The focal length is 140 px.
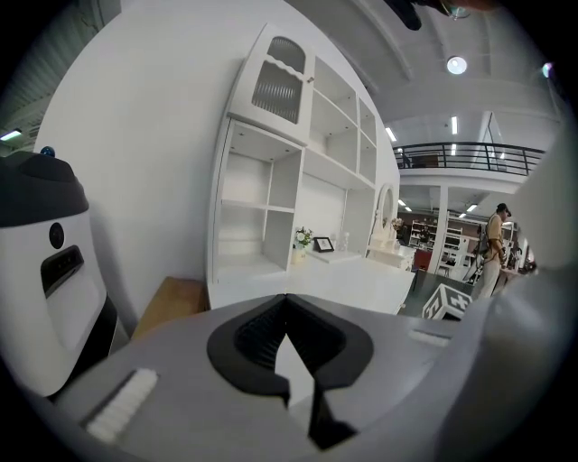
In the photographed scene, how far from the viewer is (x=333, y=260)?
74.0 cm

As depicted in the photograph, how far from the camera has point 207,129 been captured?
0.461 m

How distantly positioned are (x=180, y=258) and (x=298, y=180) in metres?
0.588

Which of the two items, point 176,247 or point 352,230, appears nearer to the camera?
point 176,247

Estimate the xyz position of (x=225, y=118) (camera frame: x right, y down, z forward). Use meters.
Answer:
(-0.176, -0.320, 0.308)

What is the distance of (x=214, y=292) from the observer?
1.088 ft

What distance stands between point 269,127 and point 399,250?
183.8cm

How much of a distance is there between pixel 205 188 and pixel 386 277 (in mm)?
938

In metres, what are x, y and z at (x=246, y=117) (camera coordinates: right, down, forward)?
(-0.117, -0.323, 0.319)

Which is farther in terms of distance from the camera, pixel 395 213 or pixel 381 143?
pixel 395 213

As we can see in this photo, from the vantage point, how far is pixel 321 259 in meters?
0.763

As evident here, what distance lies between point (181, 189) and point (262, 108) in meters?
0.425

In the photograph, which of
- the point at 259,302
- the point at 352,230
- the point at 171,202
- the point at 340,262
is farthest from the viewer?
the point at 352,230

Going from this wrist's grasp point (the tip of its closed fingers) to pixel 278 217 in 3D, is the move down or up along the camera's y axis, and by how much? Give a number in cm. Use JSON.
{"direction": "up", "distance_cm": 10.2}

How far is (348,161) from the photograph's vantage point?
0.728m

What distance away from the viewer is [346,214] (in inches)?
42.18

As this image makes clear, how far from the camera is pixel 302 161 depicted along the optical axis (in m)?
0.475

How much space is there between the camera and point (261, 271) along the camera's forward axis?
0.488 metres

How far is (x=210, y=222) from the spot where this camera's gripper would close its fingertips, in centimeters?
33.1

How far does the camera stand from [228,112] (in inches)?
11.49

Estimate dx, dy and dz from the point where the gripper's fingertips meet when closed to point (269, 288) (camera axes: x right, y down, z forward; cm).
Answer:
(-6.2, 13.3, 29.7)

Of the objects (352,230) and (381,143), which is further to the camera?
(381,143)

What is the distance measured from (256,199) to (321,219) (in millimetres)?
496

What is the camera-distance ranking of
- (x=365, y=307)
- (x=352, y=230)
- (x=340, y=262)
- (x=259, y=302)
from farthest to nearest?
(x=352, y=230)
(x=340, y=262)
(x=365, y=307)
(x=259, y=302)

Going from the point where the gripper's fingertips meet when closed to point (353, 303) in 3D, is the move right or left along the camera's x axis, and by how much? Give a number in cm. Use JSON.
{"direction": "right", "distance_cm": 19.5}

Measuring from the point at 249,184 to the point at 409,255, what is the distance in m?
1.746

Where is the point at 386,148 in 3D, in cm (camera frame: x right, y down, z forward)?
(151.0, -122.2, 159.7)
